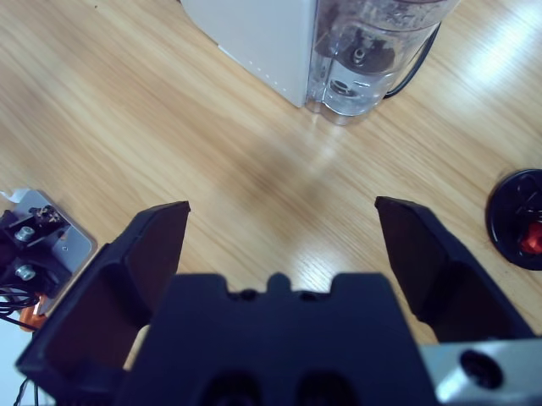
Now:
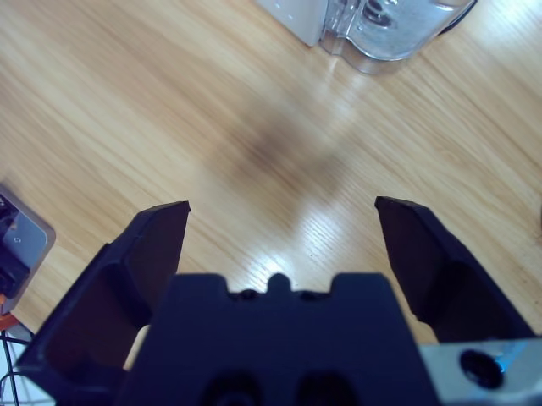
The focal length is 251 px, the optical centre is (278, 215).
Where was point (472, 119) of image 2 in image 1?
[419, 154]
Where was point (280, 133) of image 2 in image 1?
[278, 165]
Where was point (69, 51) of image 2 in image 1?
[125, 109]
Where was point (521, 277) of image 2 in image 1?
hidden
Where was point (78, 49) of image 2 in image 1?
[132, 108]
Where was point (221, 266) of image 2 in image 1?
[231, 270]
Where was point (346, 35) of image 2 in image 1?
[322, 100]
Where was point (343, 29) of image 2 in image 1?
[319, 96]
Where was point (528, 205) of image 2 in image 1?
[473, 216]
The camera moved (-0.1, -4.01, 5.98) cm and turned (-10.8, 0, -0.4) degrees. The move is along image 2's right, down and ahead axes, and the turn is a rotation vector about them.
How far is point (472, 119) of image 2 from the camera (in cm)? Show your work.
In image 1: (419, 154)
Lens distortion: small
Without the rotation = (419, 154) rotated by (10.8, 0, 0.4) degrees = (429, 102)
Shift in x = 429 − 472 = -43 px
Pixels from centre = 429 − 278 = 151 px
Depth = (focal length × move right − pixels from centre × move ahead) / shift = (251 × (-0.1) − 151 × 5.98) / (-43) = (-25.1 − 902.98) / (-43) = -928.08 / (-43) = 21.6 cm
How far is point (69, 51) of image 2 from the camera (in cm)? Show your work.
In image 1: (125, 109)
Lens distortion: too large to triangulate
Depth by eye ≈ 21.3 cm
